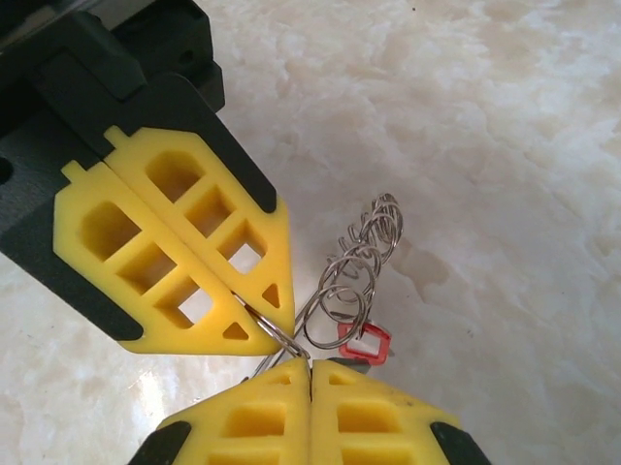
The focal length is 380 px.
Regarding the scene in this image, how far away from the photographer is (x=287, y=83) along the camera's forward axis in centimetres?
34.7

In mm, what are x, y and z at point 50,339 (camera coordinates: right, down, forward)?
(-175, 69, 254)

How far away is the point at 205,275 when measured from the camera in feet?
0.302

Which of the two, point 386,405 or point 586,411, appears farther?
point 586,411

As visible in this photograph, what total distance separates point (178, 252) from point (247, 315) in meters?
0.024

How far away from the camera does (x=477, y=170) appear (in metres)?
0.269

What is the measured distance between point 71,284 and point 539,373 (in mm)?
218

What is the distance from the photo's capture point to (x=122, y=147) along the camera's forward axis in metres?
0.084

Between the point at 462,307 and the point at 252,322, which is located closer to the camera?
the point at 252,322

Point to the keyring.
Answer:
(357,260)

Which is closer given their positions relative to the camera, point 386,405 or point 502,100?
point 386,405

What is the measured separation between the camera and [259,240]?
103 mm

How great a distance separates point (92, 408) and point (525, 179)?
31.3 centimetres

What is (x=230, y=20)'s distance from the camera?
41.7cm

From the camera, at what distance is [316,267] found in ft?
0.822

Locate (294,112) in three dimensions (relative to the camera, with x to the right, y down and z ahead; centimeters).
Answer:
(-1.4, -10.6, 32.7)

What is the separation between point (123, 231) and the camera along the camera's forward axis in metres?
0.093
